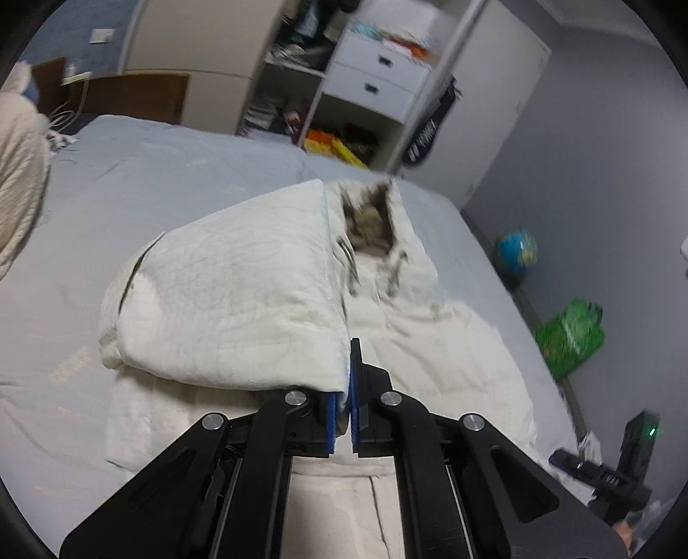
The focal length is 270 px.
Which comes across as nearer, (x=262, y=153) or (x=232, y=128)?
(x=262, y=153)

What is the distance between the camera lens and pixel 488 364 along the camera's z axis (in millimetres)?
336

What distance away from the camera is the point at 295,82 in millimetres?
1270

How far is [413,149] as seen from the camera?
1.712 m

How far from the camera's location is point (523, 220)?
1.548 meters

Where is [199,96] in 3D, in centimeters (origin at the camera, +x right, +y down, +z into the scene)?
(-74.0, -96.5, 97.0)

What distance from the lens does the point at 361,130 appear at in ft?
5.441

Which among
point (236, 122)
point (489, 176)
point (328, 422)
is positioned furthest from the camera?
point (489, 176)

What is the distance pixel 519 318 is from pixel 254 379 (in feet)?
2.360

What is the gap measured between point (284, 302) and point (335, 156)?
1.531 metres

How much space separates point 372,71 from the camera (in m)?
1.057

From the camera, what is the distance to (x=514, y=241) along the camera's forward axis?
4.179 feet

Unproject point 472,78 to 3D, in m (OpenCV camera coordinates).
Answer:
(0.936, -1.477, 1.320)

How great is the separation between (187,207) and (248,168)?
24.6cm

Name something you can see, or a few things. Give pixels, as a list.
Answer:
- sleeve (232, 296)

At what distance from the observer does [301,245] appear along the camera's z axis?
5.20 inches

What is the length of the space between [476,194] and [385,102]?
4.239ft

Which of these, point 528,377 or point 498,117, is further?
point 498,117
